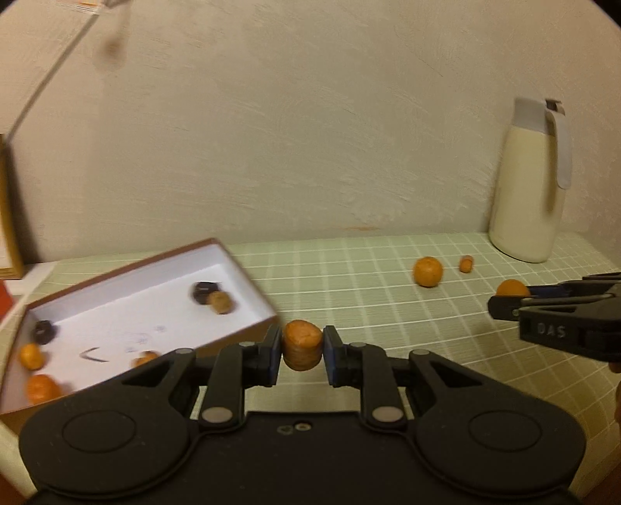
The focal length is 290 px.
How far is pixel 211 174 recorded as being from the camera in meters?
0.451

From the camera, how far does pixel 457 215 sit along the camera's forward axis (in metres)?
0.494

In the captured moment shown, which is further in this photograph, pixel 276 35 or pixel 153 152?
pixel 153 152

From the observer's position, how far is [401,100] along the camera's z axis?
1.290 feet

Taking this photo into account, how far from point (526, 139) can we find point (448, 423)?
46.5 cm

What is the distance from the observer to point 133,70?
0.343 metres

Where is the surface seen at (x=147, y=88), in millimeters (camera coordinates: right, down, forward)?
(-262, -292, 364)

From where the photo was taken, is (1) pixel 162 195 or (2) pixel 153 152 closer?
(2) pixel 153 152

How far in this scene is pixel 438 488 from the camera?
3.7 centimetres

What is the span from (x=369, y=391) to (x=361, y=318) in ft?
0.820

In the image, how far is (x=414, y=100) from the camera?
1.286 feet

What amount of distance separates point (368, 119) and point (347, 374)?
0.421 m

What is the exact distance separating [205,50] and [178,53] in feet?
0.155

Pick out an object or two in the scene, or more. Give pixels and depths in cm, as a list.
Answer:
- open cardboard box (248,334): 24.4 cm
- small squat orange fruit (301,349): 13.3 cm

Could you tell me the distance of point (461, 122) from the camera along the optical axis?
1.330ft

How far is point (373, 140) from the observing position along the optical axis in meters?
0.429

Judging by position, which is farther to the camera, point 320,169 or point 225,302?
point 320,169

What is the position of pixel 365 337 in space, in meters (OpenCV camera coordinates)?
(0.063, 0.077, 0.290)
